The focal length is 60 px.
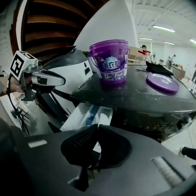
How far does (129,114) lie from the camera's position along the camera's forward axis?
0.14 m

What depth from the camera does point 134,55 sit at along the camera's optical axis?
0.88 meters

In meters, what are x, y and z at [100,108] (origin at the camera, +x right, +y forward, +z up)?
(0.010, 0.225, -0.040)

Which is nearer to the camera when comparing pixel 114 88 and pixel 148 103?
pixel 148 103

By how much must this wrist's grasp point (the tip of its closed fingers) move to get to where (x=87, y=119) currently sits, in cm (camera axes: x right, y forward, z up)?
(-3.5, 10.1, -3.1)

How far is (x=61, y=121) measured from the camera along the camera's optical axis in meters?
1.05

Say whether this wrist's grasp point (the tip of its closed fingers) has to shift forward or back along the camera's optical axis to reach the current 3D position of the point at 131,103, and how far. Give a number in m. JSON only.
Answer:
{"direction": "forward", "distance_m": 0.035}

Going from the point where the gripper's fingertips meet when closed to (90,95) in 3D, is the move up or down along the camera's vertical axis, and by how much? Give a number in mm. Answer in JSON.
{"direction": "up", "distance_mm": 60}

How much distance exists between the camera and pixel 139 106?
132 millimetres

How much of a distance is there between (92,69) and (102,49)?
92.3cm

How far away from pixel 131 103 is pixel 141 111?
34 millimetres

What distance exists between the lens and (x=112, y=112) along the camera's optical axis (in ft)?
0.63

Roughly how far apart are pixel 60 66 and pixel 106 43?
37.1 centimetres

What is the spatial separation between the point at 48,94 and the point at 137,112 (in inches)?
28.61

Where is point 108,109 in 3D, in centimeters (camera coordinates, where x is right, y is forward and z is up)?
(4.0, 20.9, -4.3)

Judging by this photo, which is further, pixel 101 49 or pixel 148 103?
pixel 101 49

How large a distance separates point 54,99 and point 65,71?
33.4 centimetres

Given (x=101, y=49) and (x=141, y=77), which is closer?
(x=101, y=49)

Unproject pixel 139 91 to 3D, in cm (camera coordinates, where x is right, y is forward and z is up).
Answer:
(14.2, 17.4, 2.2)

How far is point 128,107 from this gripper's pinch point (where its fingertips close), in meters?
0.09

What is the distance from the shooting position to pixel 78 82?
1.556 feet

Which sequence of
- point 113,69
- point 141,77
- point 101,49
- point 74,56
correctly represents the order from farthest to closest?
point 74,56
point 141,77
point 113,69
point 101,49

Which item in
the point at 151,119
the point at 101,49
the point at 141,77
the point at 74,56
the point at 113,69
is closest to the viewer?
the point at 151,119

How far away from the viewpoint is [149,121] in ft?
0.42

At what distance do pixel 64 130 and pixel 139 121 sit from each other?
248mm

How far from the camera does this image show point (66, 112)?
0.61 metres

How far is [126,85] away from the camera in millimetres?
216
